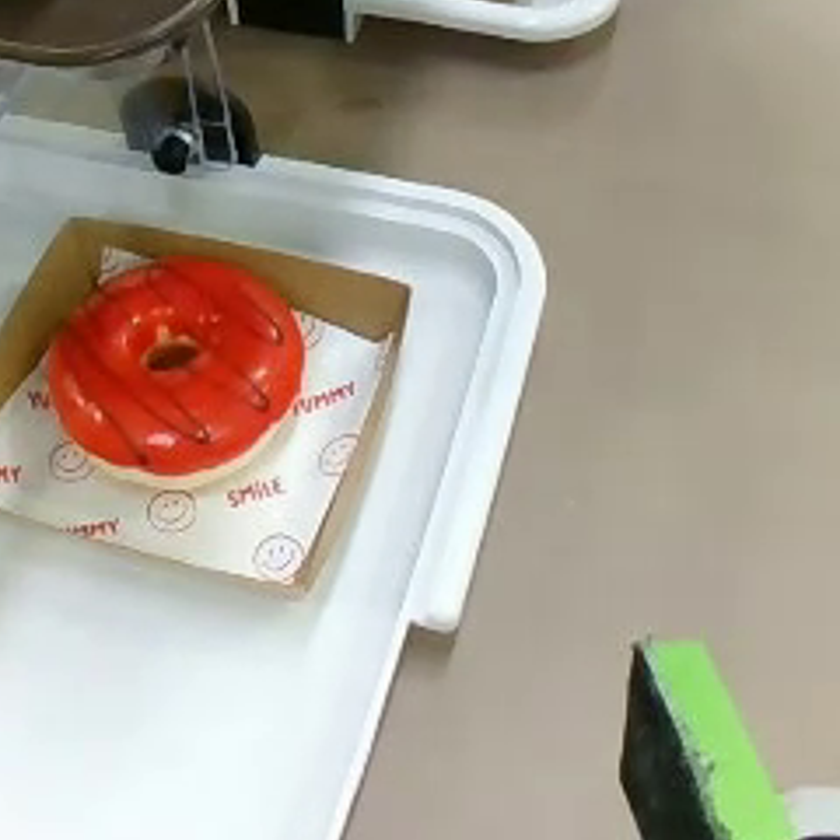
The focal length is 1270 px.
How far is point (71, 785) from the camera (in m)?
0.39
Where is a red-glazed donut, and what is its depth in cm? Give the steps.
Pixel: (176, 369)
Edge pixels: (92, 455), (263, 284)
Size in pixels = √((263 − 92)² + (455 − 284)²) = 242 px
Physical size ≈ 9.1 cm
Distance from the camera = focal length × physical size ÷ size in pixels = 1270 × 9.1 ÷ 242 = 47.8 cm
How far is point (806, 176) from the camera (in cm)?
52.9
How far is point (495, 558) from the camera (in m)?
0.44
